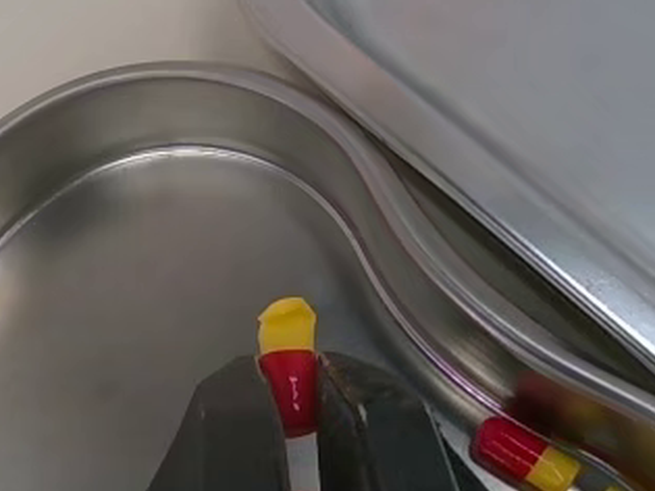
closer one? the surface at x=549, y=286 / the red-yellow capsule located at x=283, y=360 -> The red-yellow capsule located at x=283, y=360
